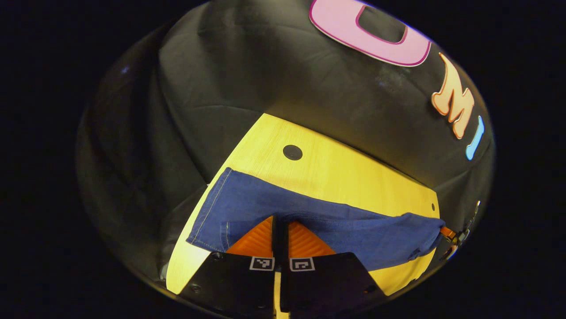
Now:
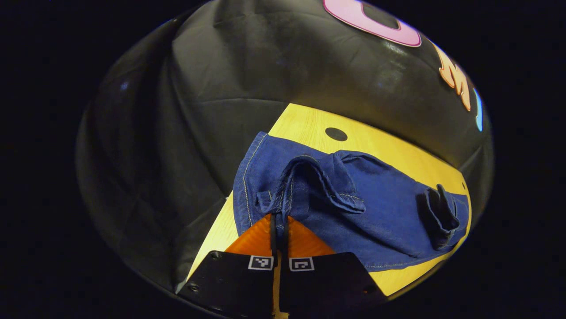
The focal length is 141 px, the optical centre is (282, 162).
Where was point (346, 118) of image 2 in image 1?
[313, 131]
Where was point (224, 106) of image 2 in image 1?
[207, 111]
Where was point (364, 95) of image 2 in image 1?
[331, 114]
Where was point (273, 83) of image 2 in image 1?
[249, 95]
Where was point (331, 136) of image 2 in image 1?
[286, 155]
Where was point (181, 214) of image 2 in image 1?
[168, 200]
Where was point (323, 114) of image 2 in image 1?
[290, 128]
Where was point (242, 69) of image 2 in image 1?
[223, 80]
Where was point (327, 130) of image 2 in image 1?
[285, 148]
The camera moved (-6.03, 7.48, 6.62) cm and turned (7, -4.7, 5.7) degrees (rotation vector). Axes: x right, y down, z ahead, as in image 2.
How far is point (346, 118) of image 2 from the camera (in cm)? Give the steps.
In image 1: (313, 131)
Lens distortion: too large to triangulate
Estimated depth ≈ 35.2 cm
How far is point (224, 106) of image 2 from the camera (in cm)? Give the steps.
In image 1: (207, 111)
Lens distortion: too large to triangulate
Estimated depth ≈ 38.0 cm
